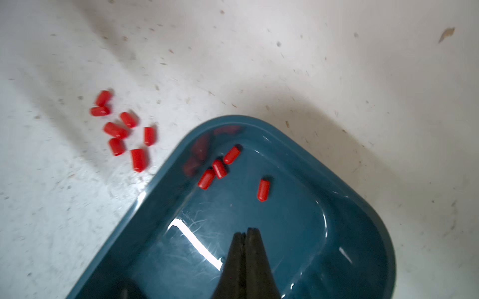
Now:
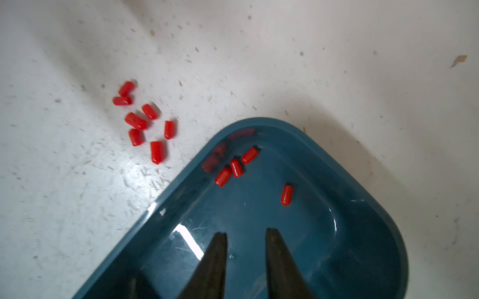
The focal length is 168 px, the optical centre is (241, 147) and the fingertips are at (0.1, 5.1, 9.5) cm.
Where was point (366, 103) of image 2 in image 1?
[350, 89]
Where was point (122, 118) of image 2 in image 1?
[101, 128]
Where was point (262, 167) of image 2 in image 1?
[246, 166]
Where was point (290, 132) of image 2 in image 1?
[260, 129]
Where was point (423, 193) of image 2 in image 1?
[418, 179]
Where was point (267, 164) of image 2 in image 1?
[250, 163]
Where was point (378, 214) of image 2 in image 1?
[362, 210]
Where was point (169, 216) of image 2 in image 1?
[154, 224]
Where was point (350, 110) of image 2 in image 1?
[334, 98]
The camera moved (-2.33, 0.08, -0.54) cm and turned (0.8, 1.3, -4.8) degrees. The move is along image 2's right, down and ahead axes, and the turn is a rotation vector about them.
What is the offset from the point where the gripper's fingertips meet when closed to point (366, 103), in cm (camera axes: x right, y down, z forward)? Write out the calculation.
Same point in image 1: (350, 89)
Lens distortion: small
Without the rotation = (350, 89) rotated by (-0.8, -1.3, 4.8) degrees = (348, 101)
Parallax in x = 348 - 366 = -18 px
Pixels from centre = 348 - 241 = 107 px
Depth = (focal length * move right - pixels from centre * move ahead) / parallax = (168 * (-2.33) - 107 * (-0.54)) / (-18) = (-391.44 - (-57.78)) / (-18) = -333.66 / (-18) = 18.5 cm
Right of the camera ~ 13.7 cm
Down from the camera ~ -4.5 cm
From the fingertips = (right, down, depth) - fingertips = (13.7, -4.5, 18.5) - (0.1, 5.1, 9.5) = (13.6, -9.6, 9.0) cm
Is that point where the fingertips would close? no
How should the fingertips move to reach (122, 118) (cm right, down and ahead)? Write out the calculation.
Same point in image 1: (101, 128)
Lens distortion: small
Without the rotation = (101, 128) rotated by (-0.8, -1.3, 4.8) degrees = (97, 118)
Parallax in x = 97 - 122 = -25 px
Pixels from centre = 97 - 241 = -144 px
Depth = (focal length * move right - pixels from centre * move ahead) / parallax = (168 * (-2.33) - (-144) * (-0.54)) / (-25) = (-391.44 - 77.76) / (-25) = -469.2 / (-25) = 18.8 cm
Right of the camera ~ -13.4 cm
Down from the camera ~ -3.0 cm
From the fingertips = (right, down, depth) - fingertips = (-13.4, -3.0, 18.8) - (0.1, 5.1, 9.5) = (-13.5, -8.1, 9.3) cm
Is that point where the fingertips would close? no
